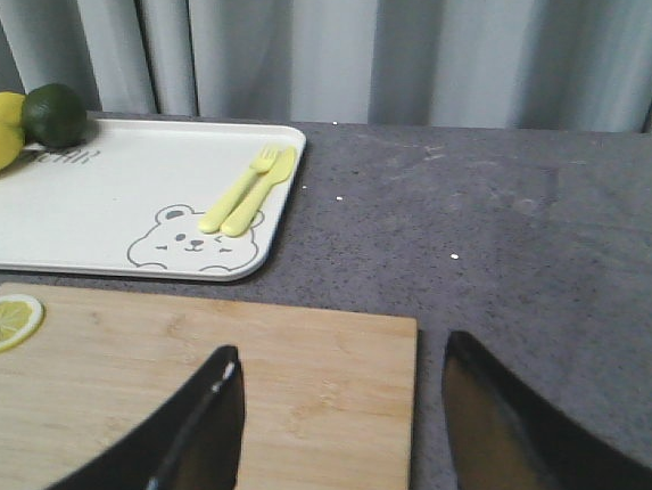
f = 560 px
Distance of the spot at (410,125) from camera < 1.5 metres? Yes.
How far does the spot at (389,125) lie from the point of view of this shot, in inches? 27.2 inches.
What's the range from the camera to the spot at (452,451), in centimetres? 11.0 centimetres.
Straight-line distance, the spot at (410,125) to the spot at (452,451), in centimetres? 60.5 centimetres.
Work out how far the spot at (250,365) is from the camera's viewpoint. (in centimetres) 37.6 centimetres.
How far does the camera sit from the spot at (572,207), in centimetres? 53.3 centimetres.
